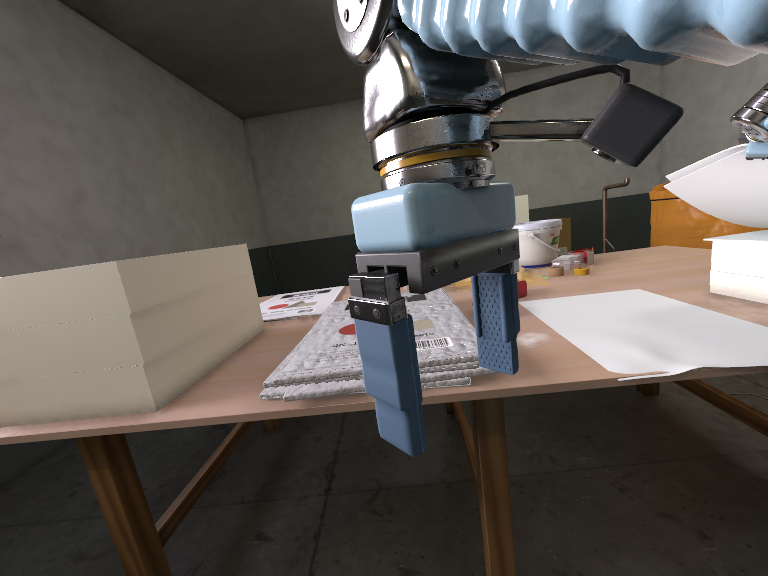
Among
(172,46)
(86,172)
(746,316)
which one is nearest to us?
(746,316)

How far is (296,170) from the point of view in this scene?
5.088m

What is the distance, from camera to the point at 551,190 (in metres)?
4.943

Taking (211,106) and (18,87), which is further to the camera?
(211,106)

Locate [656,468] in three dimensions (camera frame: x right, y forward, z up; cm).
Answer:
(106.4, 122.8, -70.5)

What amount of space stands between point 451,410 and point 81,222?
285.6 cm

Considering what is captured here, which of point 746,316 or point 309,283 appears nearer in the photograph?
point 746,316

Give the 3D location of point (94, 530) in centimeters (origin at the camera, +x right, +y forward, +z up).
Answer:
(-120.6, 131.1, -101.0)

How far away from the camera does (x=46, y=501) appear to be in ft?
4.975

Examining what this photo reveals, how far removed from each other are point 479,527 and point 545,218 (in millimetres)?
4921

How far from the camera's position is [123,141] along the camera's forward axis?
271.8 centimetres

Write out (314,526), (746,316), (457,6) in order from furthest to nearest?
1. (314,526)
2. (746,316)
3. (457,6)

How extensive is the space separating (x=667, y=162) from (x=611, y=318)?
561.7cm

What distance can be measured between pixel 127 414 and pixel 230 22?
3460 millimetres

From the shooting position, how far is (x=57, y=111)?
2.205m

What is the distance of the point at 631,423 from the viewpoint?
1484mm

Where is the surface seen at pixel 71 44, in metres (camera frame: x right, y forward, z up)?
(-2.349, 2.366, 1.831)

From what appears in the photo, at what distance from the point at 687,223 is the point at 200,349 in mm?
2588

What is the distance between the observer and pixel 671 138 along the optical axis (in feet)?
14.920

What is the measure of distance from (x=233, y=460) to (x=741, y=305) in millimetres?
2047

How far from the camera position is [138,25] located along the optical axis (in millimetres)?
2665

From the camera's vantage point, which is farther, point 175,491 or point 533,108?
point 533,108

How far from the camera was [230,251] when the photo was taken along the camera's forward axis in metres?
1.022
